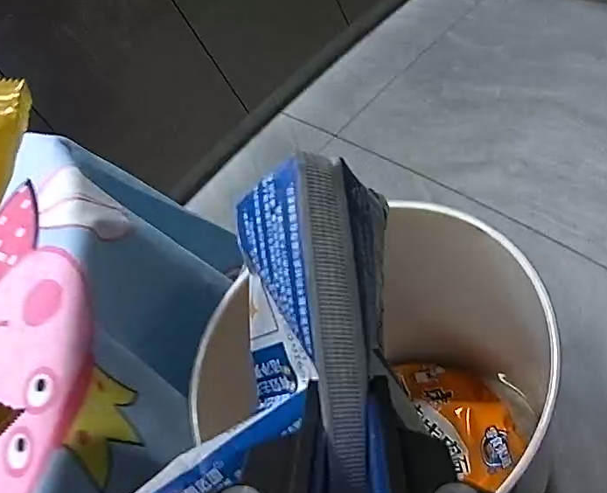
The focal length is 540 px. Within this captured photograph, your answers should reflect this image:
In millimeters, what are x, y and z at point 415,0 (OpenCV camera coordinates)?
(288, -659, 1303)

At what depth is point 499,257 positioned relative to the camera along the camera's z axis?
26.5cm

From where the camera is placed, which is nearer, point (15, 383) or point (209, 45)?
point (15, 383)

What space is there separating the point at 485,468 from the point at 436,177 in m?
0.67

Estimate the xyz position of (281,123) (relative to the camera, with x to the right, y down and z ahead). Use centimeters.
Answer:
(-5.4, -28.3, 121.9)

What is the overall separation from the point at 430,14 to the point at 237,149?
589mm

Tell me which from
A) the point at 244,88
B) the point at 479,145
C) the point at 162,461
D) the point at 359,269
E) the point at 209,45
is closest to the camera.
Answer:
the point at 359,269

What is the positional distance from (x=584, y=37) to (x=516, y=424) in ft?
3.13

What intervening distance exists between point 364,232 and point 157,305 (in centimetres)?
20.6

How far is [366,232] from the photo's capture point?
12.9 cm

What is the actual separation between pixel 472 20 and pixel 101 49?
83.3 centimetres

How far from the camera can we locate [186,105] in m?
1.09

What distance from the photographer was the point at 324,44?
1.24m

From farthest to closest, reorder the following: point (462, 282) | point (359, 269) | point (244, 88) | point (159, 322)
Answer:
point (244, 88), point (462, 282), point (159, 322), point (359, 269)

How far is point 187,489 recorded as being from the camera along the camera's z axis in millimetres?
112

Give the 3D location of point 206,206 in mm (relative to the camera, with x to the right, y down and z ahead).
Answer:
(-211, -87, 1156)

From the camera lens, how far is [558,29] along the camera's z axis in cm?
101.6

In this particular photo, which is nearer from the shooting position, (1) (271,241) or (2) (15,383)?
(1) (271,241)

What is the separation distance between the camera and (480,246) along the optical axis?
0.28 meters

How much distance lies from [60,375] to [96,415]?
0.02 metres

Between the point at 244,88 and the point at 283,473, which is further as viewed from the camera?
the point at 244,88

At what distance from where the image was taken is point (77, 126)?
3.147 ft

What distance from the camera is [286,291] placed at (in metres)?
0.12
